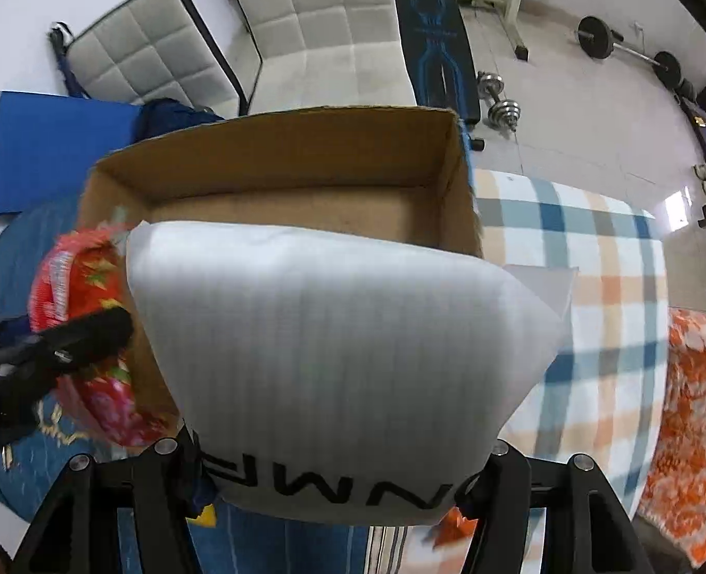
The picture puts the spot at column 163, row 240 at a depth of 5.9 cm.
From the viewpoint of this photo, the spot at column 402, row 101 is 62.4 cm away.
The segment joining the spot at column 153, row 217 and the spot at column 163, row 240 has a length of 31.3 cm.
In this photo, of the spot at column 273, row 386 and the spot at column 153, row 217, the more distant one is the spot at column 153, row 217.
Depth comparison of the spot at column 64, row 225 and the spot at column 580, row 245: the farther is the spot at column 64, row 225.
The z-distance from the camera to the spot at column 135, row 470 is 5.8 cm.
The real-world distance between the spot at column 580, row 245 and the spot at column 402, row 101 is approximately 53.8 cm.
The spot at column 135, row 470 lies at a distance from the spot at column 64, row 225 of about 46.9 cm.
